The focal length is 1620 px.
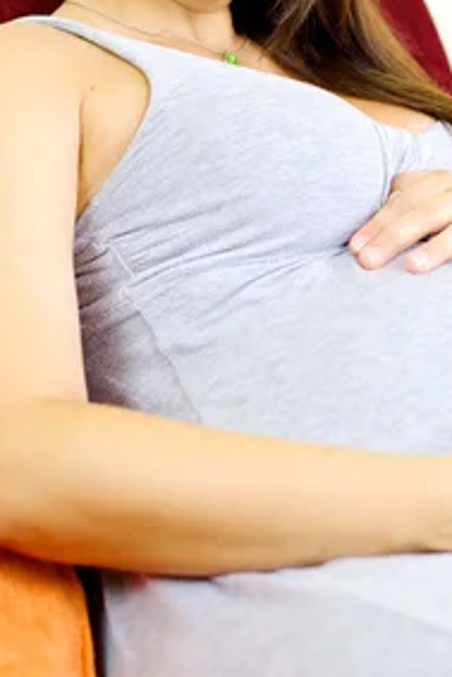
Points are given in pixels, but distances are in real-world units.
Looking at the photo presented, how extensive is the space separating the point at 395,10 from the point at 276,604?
106cm

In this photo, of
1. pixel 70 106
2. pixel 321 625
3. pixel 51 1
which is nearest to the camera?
pixel 321 625

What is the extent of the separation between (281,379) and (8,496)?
0.23 metres

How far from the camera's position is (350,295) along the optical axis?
48.4 inches

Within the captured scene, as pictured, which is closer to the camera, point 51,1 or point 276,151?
point 276,151

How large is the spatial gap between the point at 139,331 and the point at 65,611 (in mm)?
249

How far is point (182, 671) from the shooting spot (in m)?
1.01

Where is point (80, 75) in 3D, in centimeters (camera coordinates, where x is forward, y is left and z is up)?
(125, 11, 20)

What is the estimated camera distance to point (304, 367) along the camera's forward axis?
116cm

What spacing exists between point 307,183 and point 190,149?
10 cm

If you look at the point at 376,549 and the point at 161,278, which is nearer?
the point at 376,549

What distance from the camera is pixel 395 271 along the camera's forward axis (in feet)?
4.15

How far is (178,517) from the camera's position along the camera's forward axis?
3.34 feet

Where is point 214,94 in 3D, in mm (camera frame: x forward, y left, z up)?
(1282, 10, 194)

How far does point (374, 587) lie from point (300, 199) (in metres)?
0.40

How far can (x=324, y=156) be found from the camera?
1.30m

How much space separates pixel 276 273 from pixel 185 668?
1.17 feet

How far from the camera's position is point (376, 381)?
3.75ft

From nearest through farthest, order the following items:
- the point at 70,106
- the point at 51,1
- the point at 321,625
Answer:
the point at 321,625
the point at 70,106
the point at 51,1

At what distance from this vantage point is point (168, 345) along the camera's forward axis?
1211mm

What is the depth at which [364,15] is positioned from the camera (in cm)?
162

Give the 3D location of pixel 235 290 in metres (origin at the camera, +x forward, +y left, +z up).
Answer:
(1.23, -0.01, 0.04)

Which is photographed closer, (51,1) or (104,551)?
(104,551)
